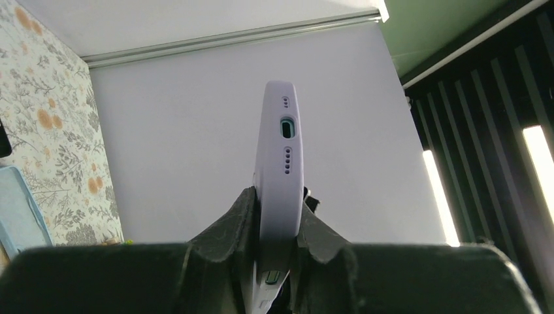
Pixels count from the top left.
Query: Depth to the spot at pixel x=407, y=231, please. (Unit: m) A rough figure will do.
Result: 0.87 meters
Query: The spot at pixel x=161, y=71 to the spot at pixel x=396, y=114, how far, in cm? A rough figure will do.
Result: 75 centimeters
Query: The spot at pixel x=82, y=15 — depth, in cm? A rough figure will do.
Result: 63 centimeters
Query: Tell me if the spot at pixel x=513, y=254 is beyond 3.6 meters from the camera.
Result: Nope
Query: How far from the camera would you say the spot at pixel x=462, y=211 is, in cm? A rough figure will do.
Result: 240 centimeters
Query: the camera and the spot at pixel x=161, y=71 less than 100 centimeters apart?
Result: Yep
